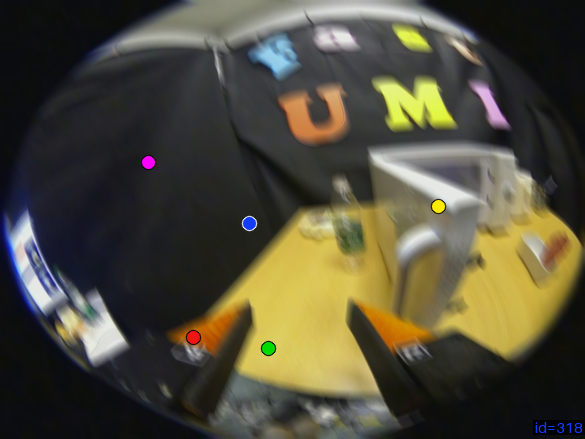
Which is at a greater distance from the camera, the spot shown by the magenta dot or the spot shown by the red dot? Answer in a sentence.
Comparing the spot shown by the magenta dot with the spot shown by the red dot, the object at greater depth is the spot shown by the magenta dot.
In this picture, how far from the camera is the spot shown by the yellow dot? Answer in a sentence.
The distance between the lens and the spot shown by the yellow dot is 11.7 cm.
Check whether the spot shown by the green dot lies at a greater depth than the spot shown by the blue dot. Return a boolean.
false
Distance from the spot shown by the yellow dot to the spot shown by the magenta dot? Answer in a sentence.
The vector from the spot shown by the magenta dot to the spot shown by the yellow dot has a length of 84.0 cm.
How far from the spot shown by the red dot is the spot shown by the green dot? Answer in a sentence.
The spot shown by the green dot and the spot shown by the red dot sit about 22.8 cm from each other.
